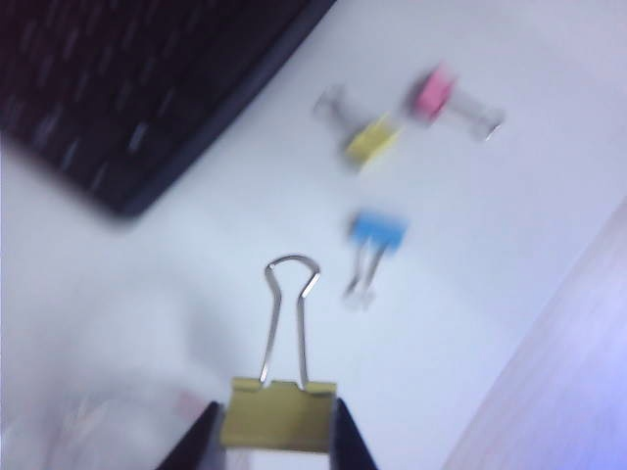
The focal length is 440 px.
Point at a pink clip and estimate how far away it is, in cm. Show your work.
Position in the image: (434, 95)
Opposite edges: (424, 85), (448, 100)
Size in the image = √((448 − 424)² + (100 − 85)²) = 28 px
Actual size ≈ 1.6 cm
Distance = focal length × actual size ÷ size in the image = 440 × 1.6 ÷ 28 = 25.1 cm
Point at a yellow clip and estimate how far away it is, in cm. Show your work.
Position in the image: (379, 134)
Opposite edges: (351, 157), (391, 125)
Size in the image = √((391 − 351)² + (157 − 125)²) = 51 px
Actual size ≈ 2.9 cm
Distance = focal length × actual size ÷ size in the image = 440 × 2.9 ÷ 51 = 25.0 cm
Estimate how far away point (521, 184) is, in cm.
24.4
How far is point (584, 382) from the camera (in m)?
0.284
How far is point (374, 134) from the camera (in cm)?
24.4
